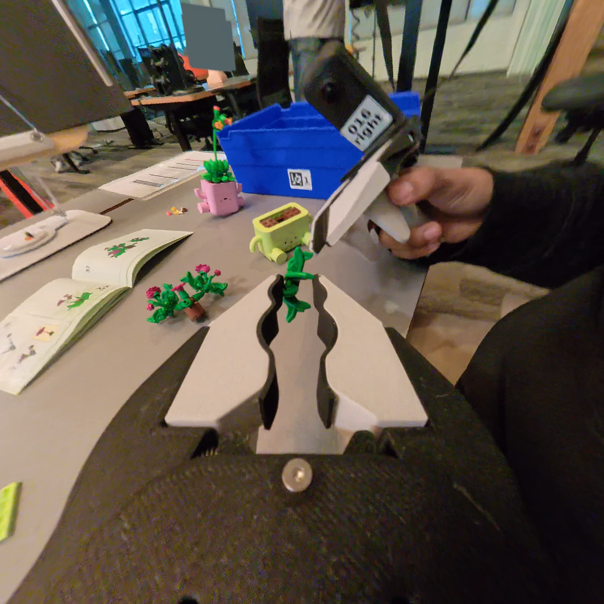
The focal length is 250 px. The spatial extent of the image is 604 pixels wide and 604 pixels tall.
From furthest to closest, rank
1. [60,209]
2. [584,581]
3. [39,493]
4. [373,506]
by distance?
[60,209] > [39,493] > [584,581] > [373,506]

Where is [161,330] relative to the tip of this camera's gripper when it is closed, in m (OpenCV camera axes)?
(-0.140, 0.043, 0.101)

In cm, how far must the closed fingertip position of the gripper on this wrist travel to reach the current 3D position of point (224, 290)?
16.0

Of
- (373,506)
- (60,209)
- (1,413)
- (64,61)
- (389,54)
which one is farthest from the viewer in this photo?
(389,54)

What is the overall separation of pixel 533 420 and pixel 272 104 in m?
2.482

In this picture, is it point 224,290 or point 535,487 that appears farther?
point 224,290

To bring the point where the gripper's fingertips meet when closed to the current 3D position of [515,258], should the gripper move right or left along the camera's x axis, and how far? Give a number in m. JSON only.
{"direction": "right", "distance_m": 0.206}

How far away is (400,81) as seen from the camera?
1.298m

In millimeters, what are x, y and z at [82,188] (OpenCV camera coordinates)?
(-2482, -1278, 2863)

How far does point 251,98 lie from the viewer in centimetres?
209.2

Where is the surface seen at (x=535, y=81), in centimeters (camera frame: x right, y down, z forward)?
(173.2, -163.4, 187.7)

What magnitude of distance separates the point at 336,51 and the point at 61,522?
286 millimetres

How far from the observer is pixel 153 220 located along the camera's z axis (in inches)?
17.48

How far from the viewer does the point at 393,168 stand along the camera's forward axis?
16.9 cm

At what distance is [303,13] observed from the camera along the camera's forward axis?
1.254 m

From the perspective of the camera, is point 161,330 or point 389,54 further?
point 389,54

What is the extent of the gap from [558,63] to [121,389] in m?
2.924

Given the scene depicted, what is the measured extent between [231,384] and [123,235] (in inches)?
18.05

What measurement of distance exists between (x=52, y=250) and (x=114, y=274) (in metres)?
0.187

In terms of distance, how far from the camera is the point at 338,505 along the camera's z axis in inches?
1.81

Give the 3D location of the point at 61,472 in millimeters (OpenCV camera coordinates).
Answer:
(-161, 114, 170)

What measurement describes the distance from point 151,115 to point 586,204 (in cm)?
627.7

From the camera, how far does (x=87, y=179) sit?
10.231 ft

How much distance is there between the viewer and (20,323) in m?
0.268

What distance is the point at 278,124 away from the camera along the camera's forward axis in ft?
1.756

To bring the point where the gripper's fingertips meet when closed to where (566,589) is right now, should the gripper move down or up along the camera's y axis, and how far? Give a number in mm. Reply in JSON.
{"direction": "down", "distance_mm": 60}

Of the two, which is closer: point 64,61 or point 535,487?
point 535,487
